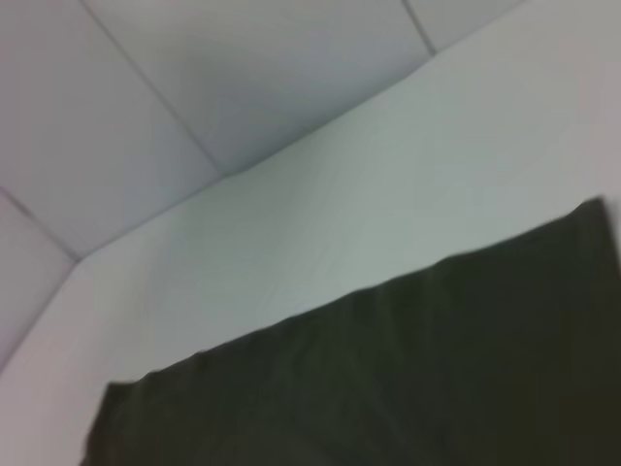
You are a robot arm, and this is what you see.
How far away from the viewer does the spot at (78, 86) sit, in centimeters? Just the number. 93.8
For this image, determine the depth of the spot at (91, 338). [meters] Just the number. 0.847
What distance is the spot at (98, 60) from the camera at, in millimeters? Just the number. 904
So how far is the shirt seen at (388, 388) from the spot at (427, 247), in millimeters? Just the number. 146
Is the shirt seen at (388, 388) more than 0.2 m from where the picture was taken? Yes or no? Yes
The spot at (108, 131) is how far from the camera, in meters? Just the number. 0.986
